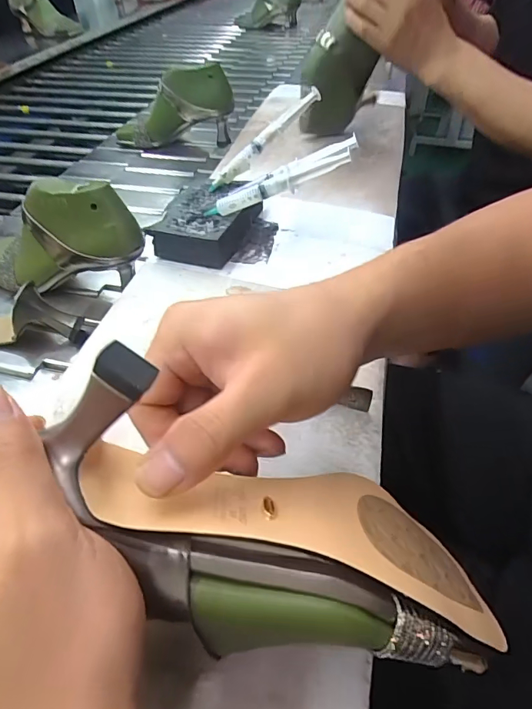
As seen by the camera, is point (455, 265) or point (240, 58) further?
point (240, 58)

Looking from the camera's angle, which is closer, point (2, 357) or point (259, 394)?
point (259, 394)

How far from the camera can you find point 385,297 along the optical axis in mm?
214

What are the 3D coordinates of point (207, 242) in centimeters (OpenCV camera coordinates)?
(-5.7, -10.9, 43.6)

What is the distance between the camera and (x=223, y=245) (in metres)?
0.44

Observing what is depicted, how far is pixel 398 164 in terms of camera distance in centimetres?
63.5

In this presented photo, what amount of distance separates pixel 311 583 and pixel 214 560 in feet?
0.12

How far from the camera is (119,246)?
1.481ft

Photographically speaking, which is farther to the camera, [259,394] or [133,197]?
[133,197]

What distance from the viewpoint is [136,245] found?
0.46 m

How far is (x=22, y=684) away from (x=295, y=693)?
148 millimetres

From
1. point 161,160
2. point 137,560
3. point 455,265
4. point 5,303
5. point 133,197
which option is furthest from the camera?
point 161,160

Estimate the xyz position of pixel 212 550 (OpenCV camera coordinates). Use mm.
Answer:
(-21, 75, 171)

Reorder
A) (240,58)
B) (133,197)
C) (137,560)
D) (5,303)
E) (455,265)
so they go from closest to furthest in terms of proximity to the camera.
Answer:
(137,560)
(455,265)
(5,303)
(133,197)
(240,58)

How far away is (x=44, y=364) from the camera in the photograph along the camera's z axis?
0.44 meters

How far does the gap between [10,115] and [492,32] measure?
3.345ft

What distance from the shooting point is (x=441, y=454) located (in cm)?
51.0

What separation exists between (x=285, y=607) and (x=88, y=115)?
1.12 m

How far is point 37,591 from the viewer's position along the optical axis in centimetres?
12.7

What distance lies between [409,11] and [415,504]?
1.919 ft

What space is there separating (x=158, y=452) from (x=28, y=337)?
375mm

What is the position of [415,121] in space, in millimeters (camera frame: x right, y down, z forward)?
(843, -1315, 2514)

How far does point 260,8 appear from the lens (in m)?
1.59
